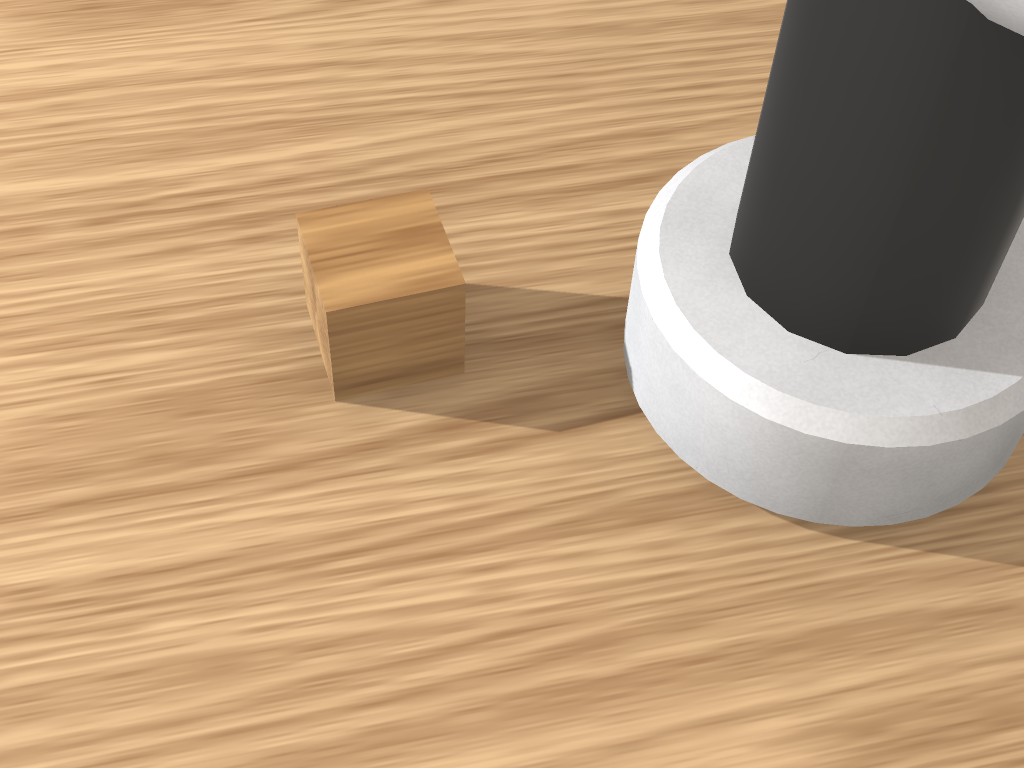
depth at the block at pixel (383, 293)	271 mm
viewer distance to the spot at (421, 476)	278 mm
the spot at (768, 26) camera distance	378 mm
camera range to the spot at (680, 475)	281 mm
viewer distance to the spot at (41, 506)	270 mm
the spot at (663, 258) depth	271 mm
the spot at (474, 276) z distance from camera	314 mm
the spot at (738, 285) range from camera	267 mm
